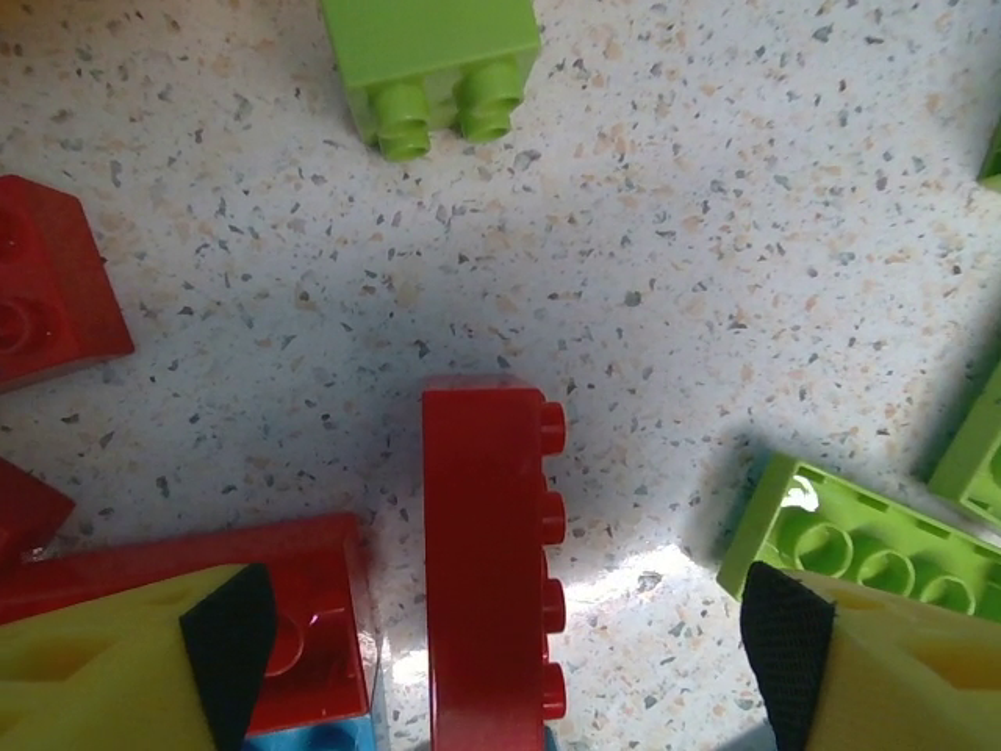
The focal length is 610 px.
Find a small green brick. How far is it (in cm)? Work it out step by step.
Pixel: (429, 66)
Edge pixels: (343, 80), (526, 80)
Size in pixels = 526 - 343 = 183 px
Actual size ~ 3.0 cm
Depth = focal length * actual size / size in pixels = 610 * 3.0 / 183 = 10.0 cm
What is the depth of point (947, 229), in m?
0.137
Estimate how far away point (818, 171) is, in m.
0.133
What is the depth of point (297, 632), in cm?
10.5
